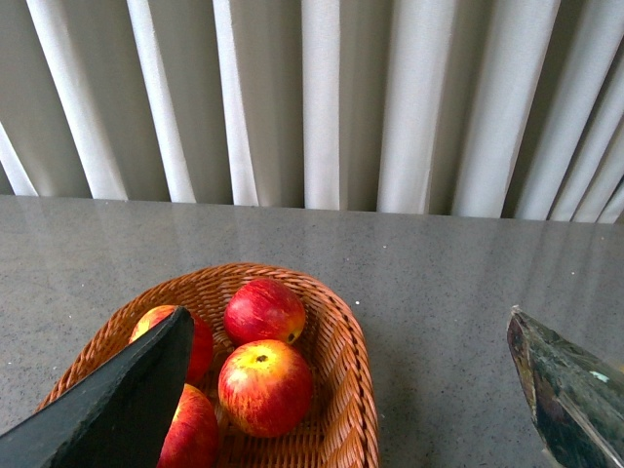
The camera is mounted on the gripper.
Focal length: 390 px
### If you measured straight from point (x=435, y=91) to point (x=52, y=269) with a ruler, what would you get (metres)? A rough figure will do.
Somewhere around 0.60 m.

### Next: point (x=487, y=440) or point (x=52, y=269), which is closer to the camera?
I'd say point (x=487, y=440).

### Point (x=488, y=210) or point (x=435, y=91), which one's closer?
That's point (x=435, y=91).

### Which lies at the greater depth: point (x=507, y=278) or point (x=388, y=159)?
The farther one is point (x=388, y=159).

